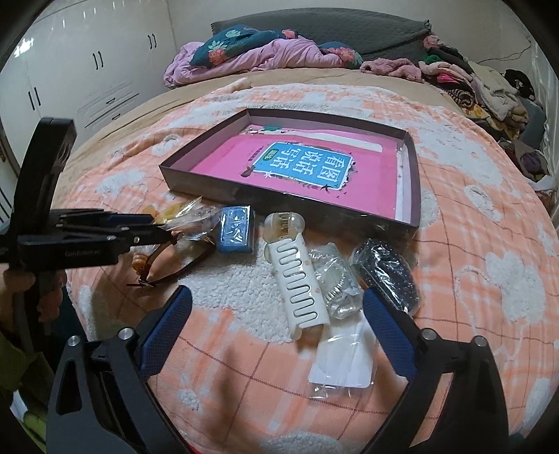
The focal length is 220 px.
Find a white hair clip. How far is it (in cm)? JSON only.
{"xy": [297, 283], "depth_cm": 14.1}
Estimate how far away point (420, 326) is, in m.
0.129
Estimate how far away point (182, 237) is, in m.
0.186
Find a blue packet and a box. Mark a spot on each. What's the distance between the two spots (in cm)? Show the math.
Blue packet: pixel (236, 229), depth: about 18.9 cm
Box: pixel (414, 182), depth: about 19.6 cm
Difference in the image plane: about 19.4 cm
Depth difference = 19.6 - 18.9 = 0.7 cm
Straight-line distance = sqrt(difference in the image plane^2 + depth difference^2) = sqrt(19.4^2 + 0.7^2) = 19.4 cm
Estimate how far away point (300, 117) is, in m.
0.344
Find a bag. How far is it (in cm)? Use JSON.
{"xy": [189, 215], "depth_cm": 19.1}
